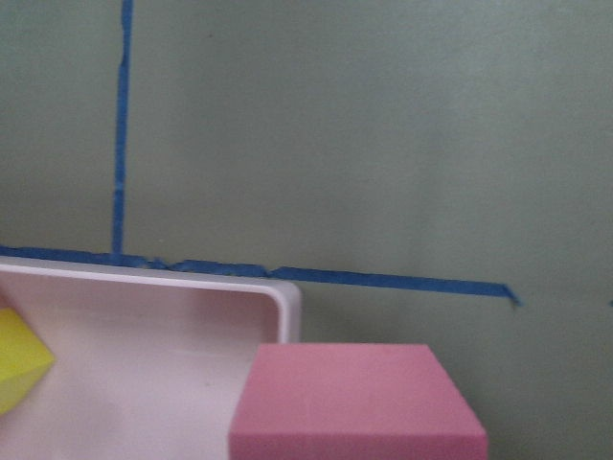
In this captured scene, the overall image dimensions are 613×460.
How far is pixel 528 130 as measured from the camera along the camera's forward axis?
32.0cm

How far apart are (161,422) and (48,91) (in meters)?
0.293

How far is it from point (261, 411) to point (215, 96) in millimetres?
289

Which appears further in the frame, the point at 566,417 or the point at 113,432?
the point at 113,432

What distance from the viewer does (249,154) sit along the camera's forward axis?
13.81 inches

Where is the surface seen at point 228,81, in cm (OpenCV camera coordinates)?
(-6.3, -11.7, 35.4)

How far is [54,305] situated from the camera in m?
0.372

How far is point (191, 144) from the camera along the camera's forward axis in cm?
35.8

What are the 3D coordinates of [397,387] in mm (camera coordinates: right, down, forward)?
(27, 48, 133)

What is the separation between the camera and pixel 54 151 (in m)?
0.376

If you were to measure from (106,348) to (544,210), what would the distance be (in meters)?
0.356

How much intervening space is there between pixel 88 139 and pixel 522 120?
1.126ft

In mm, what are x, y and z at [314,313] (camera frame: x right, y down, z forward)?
(5, 66, 341)

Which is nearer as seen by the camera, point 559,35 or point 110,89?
point 559,35

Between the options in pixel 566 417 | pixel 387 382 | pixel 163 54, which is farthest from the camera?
pixel 163 54

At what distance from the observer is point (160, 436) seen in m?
0.356

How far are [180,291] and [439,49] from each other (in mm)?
273

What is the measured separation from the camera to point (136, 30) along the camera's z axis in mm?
366

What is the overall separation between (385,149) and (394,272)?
0.093 metres

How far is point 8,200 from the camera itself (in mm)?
382

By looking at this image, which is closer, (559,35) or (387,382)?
(387,382)

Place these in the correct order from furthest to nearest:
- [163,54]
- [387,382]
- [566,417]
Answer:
[163,54] → [566,417] → [387,382]

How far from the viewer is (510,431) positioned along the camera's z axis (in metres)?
0.321
